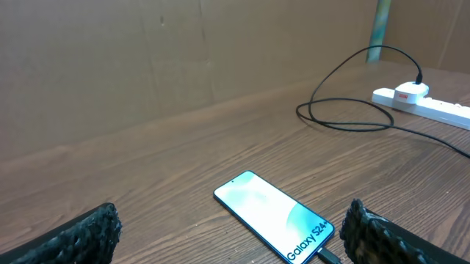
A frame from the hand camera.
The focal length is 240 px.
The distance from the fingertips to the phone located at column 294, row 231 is 21 cm.
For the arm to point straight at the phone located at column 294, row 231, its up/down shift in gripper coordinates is 15 cm down.
